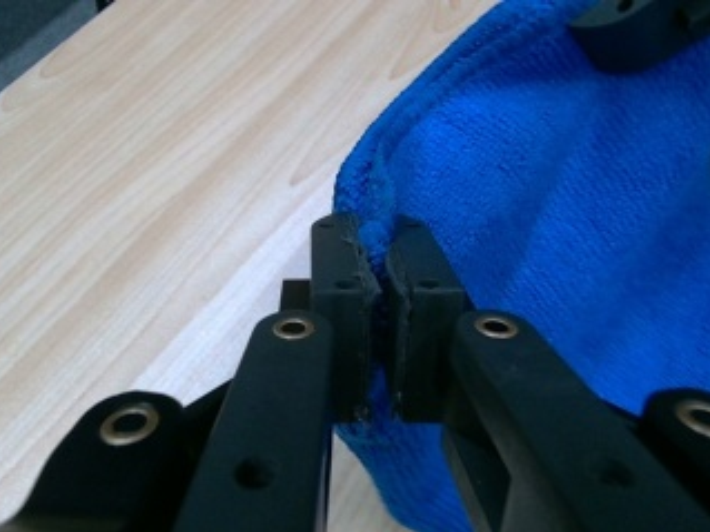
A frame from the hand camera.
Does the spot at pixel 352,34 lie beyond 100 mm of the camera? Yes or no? yes
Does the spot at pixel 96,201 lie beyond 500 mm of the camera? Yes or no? no
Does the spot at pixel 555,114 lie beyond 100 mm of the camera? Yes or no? yes
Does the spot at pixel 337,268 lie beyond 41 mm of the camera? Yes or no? yes
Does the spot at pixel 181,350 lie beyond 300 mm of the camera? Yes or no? no
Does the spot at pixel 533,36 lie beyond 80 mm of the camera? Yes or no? yes
